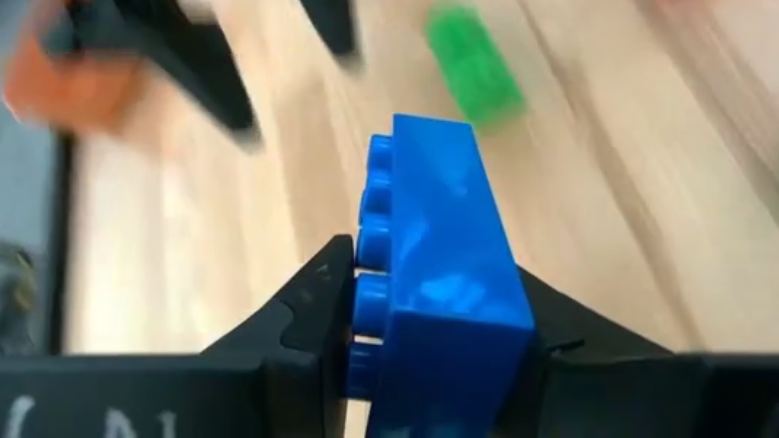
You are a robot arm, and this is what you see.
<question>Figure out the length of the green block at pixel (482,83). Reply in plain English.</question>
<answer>6.8 centimeters end to end.</answer>
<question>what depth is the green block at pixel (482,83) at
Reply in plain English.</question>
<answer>Around 23.2 centimeters.</answer>
